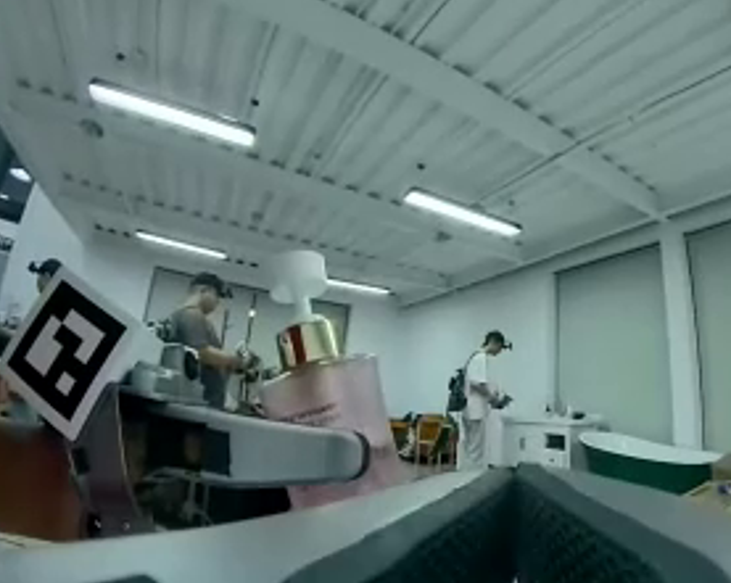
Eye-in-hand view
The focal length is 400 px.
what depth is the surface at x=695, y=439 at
The surface at x=695, y=439 sits about 251.0 centimeters away.
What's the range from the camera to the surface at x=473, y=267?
Estimated at 543.7 centimeters.
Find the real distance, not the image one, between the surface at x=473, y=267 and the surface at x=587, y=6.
I get 407.7 centimeters.
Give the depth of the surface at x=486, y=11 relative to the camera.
Estimated at 181.3 centimeters.
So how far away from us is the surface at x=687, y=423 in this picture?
That's 260.2 centimeters.
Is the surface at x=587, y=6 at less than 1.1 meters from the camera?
no
